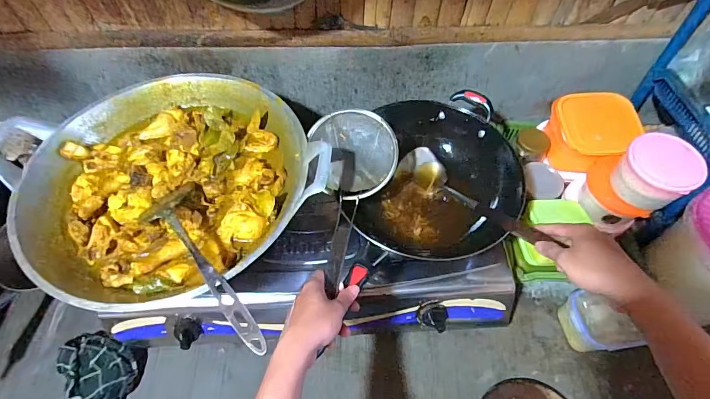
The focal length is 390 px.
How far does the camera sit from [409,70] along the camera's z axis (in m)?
0.794

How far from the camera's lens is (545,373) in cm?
70.5

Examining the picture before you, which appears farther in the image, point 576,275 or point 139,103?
point 139,103

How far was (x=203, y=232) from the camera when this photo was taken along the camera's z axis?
60.5 centimetres

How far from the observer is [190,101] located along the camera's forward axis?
73.5cm

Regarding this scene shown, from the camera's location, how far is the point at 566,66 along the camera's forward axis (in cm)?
80.7

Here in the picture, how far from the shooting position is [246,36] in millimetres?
723

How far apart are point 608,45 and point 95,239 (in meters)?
0.960

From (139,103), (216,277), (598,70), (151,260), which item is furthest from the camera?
(598,70)

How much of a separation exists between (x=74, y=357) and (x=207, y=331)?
0.234 metres

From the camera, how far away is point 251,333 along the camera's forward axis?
1.502ft

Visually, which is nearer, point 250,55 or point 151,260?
point 151,260

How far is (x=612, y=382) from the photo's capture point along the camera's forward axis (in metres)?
0.686

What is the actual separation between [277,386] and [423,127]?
1.735ft

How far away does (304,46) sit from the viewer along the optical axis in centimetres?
73.8

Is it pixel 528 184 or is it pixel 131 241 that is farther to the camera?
pixel 528 184

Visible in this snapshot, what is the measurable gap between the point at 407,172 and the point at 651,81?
0.542 m

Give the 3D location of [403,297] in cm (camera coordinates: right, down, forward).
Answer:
(8.4, 17.0, 68.1)

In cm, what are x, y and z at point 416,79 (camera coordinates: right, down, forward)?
(12.6, -24.7, 81.4)

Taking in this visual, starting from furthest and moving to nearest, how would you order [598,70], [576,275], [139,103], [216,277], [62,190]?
[598,70] → [139,103] → [62,190] → [216,277] → [576,275]

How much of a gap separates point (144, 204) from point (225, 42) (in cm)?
32.9

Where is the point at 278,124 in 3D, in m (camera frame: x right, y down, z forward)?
(-0.133, -0.130, 0.682)

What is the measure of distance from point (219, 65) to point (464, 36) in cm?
47.3
